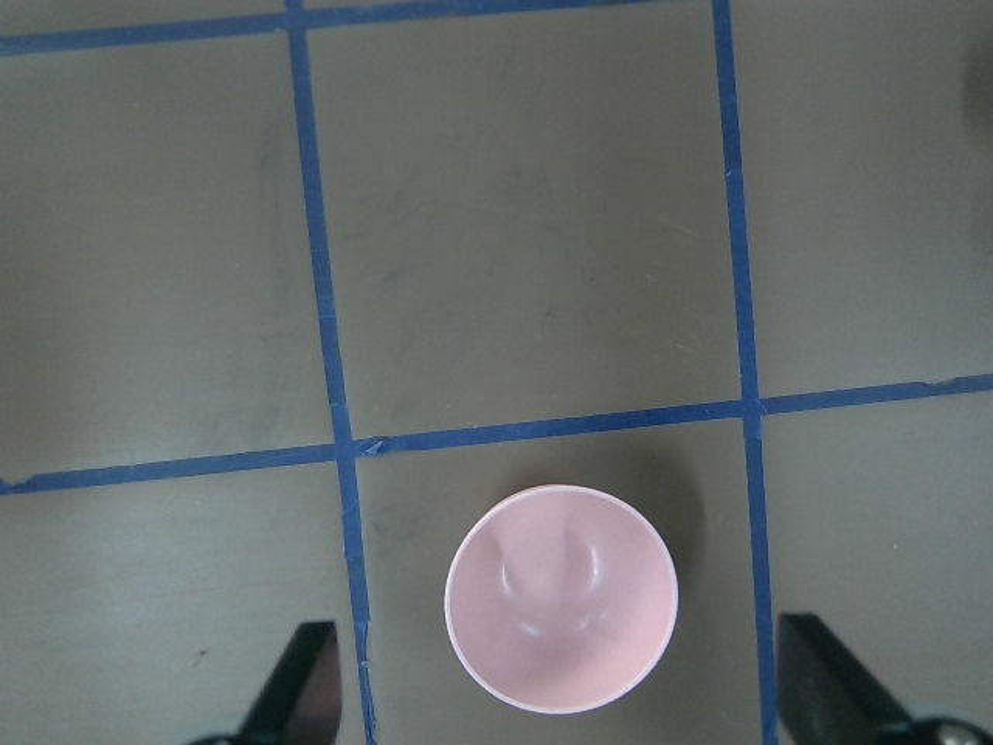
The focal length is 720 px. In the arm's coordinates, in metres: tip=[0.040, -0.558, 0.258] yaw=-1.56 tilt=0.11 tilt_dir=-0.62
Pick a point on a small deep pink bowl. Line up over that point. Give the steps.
Small deep pink bowl: at (560, 589)
Going straight down, the gripper lands at: (497, 468)
Offset right in the image ≈ 0.036 m
Offset up in the image ≈ -0.072 m
Image right, in the arm's axes = (cos(yaw), sin(yaw)) = (cos(-1.56), sin(-1.56)) = (0.011, -1.000)
Image up, in the arm's axes = (-sin(yaw), cos(yaw)) = (1.000, 0.011)
Move = offset right × image right + offset up × image up = 0.036 × (0.011, -1.000) + (-0.072) × (1.000, 0.011) = (-0.072, -0.037) m
Goal = tip + move = (0.040, -0.558) + (-0.072, -0.037) = (-0.032, -0.595) m
Length of the move = √((-0.072)² + (-0.037)²) = 0.081 m
Lined up to begin with (within 0.02 m)? 0.081 ≥ 0.02, so no
